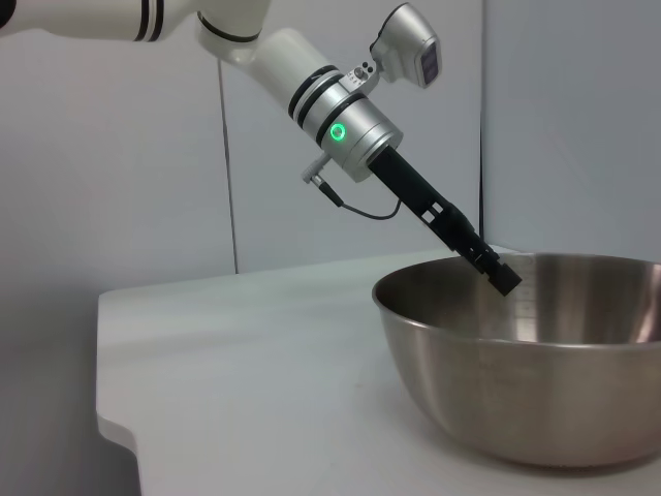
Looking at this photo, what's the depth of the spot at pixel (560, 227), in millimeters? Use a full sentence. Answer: Relative to the camera, the spot at pixel (560, 227) sits at a depth of 886 millimeters.
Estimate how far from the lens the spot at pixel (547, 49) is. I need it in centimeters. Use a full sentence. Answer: In this image, the depth of the spot at pixel (547, 49) is roughly 86.2 centimeters.
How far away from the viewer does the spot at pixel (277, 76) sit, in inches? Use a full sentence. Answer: The spot at pixel (277, 76) has a depth from the camera of 21.8 inches.
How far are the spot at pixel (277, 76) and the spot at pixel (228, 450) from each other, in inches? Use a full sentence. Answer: In the real scene, the spot at pixel (277, 76) and the spot at pixel (228, 450) are separated by 12.4 inches, point to point.
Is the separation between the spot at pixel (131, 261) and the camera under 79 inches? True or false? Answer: True.
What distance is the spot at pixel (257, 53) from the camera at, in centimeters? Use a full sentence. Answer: The range from the camera to the spot at pixel (257, 53) is 56.2 centimeters.
